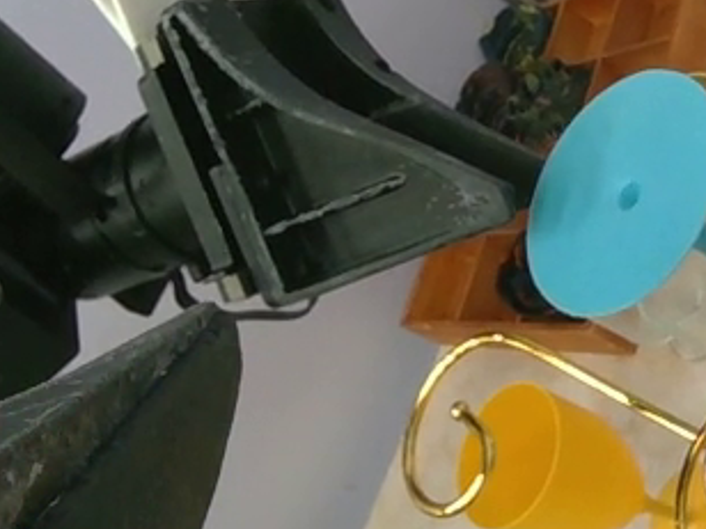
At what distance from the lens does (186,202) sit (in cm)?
33.0

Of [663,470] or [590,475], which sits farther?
[663,470]

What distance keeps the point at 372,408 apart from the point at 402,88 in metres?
0.660

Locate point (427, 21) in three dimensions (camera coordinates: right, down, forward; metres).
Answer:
(0.074, -0.238, 0.965)

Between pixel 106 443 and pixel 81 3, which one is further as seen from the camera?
pixel 81 3

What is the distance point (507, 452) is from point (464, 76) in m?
0.516

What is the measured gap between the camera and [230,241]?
0.325 m

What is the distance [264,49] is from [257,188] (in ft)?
0.144

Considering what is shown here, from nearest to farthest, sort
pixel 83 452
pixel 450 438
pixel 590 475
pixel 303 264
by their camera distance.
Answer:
pixel 83 452 → pixel 303 264 → pixel 590 475 → pixel 450 438

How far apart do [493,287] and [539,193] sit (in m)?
0.547

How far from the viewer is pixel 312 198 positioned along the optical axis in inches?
12.34

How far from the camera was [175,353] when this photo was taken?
0.131 meters

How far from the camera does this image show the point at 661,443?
26.44 inches

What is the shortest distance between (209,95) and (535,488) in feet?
1.067

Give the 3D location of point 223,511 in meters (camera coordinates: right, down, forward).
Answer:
(-0.107, 0.215, 0.924)

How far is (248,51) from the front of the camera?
314 millimetres

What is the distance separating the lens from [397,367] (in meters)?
0.974

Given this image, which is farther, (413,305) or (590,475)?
(413,305)

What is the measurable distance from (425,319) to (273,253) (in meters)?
0.600

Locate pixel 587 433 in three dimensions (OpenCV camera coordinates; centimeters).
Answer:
(12.9, 9.3, 53.8)

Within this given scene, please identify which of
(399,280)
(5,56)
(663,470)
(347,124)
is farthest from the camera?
(399,280)

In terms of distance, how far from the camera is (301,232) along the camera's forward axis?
1.050 ft

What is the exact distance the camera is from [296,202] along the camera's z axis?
1.039 feet
